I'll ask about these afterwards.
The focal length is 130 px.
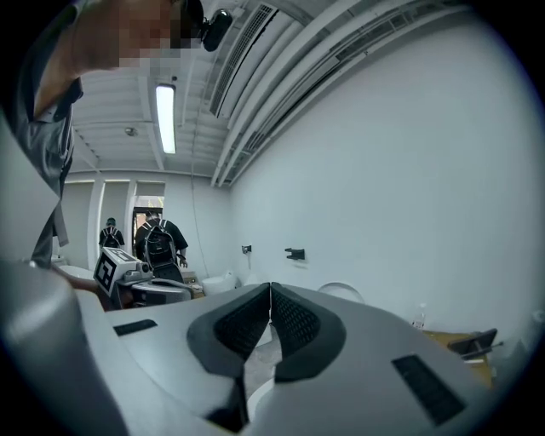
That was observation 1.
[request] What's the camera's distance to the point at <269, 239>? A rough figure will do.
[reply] It's about 1.6 metres away.
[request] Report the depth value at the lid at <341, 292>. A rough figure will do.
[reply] 0.6 metres.
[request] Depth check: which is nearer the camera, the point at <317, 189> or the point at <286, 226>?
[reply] Closer: the point at <317, 189>
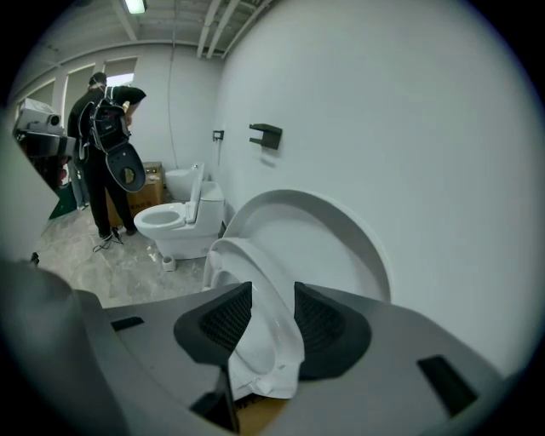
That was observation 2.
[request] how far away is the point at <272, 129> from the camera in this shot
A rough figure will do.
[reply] 0.5 metres or so.
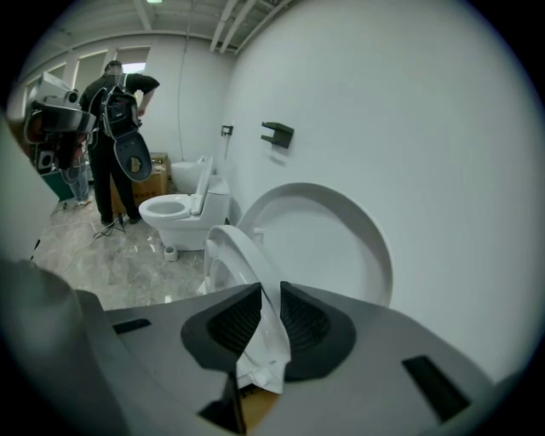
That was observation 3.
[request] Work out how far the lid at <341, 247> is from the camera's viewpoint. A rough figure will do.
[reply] I'd estimate 0.2 metres.
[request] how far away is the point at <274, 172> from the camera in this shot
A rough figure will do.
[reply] Its depth is about 0.7 metres.
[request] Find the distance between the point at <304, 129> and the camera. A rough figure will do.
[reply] Close to 0.5 metres.
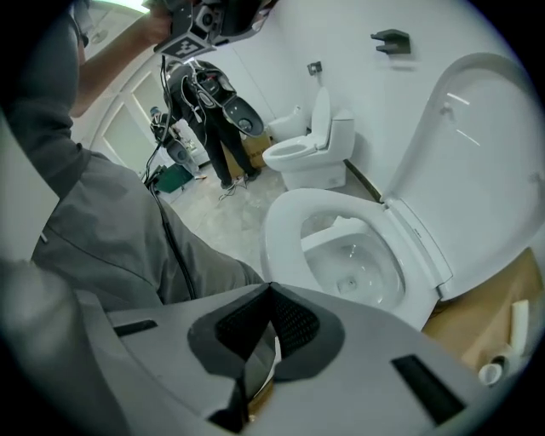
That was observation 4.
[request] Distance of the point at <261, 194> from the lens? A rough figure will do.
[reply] About 1.4 metres.
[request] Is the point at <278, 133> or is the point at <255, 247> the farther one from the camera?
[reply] That would be the point at <278, 133>.
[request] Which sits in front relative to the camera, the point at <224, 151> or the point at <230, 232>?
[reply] I'd say the point at <230, 232>.
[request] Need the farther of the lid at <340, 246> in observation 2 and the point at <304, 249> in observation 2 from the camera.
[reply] The point at <304, 249> in observation 2, it's more distant.
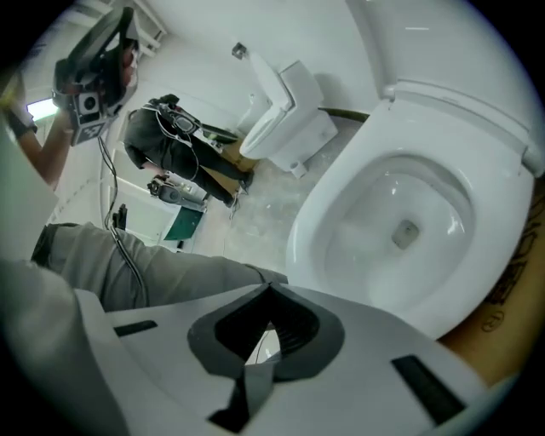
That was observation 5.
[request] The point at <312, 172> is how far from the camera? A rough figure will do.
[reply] Around 0.9 metres.
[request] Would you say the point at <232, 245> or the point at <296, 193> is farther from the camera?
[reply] Looks like the point at <232, 245>.
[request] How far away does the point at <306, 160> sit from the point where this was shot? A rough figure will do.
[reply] 1.0 metres.
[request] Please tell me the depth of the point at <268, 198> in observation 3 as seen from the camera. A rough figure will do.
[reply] The camera is 0.3 metres from the point at <268, 198> in observation 3.
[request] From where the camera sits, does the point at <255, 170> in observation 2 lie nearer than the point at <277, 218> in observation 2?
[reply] No
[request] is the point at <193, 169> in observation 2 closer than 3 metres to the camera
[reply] Yes
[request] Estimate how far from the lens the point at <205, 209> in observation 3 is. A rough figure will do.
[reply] Roughly 0.9 metres from the viewpoint.
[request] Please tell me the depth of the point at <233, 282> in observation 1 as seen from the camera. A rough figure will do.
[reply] Looks like 2.2 metres.
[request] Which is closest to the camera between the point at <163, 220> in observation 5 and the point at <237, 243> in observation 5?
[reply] It looks like the point at <237, 243> in observation 5 is nearer.
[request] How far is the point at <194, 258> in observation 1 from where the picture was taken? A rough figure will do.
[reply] Depth: 2.5 metres.
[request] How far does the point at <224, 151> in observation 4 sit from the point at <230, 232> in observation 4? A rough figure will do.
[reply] Looks like 1.0 metres.
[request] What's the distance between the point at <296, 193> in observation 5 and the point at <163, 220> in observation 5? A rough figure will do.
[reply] It comes to 3.4 metres.
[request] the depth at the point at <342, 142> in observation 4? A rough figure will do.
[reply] 0.8 metres from the camera.
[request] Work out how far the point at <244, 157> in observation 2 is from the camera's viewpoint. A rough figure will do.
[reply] I'd estimate 0.8 metres.
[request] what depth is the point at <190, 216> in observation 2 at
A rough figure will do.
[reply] Roughly 0.9 metres.
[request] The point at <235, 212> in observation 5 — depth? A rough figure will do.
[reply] That's 1.5 metres.
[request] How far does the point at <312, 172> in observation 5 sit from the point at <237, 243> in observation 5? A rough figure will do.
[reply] Close to 0.9 metres.
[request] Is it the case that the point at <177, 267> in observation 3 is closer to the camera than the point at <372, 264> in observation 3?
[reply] No
